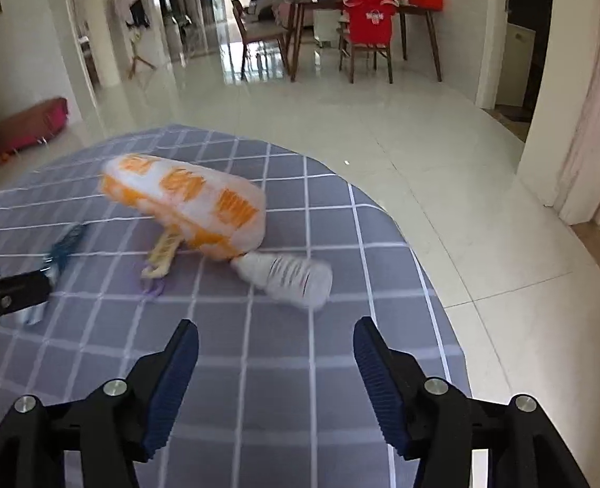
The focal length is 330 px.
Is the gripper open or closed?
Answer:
It is open
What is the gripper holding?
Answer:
Nothing
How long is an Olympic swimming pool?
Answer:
50 metres
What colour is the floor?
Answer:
The floor is a pale cream colour.
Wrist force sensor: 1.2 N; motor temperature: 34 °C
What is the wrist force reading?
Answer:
The wrist force sensor reads 1.2 N.
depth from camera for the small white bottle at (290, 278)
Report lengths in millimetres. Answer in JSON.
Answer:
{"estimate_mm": 172}
